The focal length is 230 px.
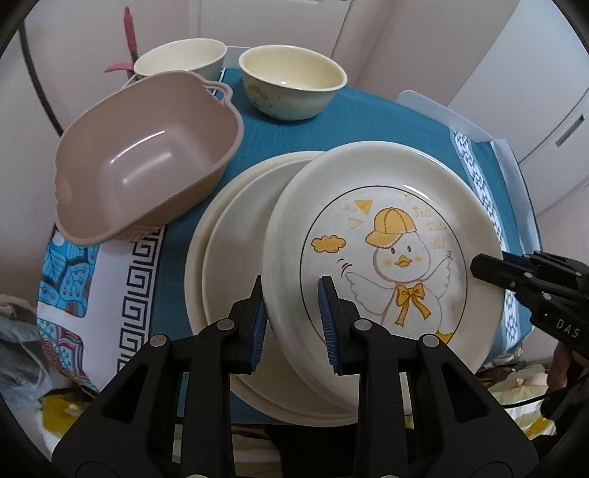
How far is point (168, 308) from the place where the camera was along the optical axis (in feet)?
0.442

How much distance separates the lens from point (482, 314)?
0.369 ft

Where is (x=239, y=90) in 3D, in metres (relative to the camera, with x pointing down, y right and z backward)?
(-0.193, -0.077, -0.254)

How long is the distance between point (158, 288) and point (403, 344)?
156mm

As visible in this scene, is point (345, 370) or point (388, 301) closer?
point (345, 370)

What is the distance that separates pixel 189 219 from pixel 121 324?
10.0cm

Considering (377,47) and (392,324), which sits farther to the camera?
(377,47)

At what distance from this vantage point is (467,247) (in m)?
0.137

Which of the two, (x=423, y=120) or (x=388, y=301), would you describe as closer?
(x=388, y=301)

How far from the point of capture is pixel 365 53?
0.785 m

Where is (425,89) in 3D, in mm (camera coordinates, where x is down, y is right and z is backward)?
(-408, 365, -465)

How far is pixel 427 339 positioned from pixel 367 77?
3.683 ft

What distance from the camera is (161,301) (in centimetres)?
13.6

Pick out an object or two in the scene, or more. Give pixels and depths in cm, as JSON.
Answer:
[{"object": "duck plate", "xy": [383, 257], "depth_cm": 14.0}, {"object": "pink basin", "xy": [147, 162], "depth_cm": 18.0}]

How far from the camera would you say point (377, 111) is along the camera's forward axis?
12.20 inches

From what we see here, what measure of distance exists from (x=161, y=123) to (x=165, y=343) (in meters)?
0.225

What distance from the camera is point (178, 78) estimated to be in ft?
0.528

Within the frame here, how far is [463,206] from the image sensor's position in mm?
134
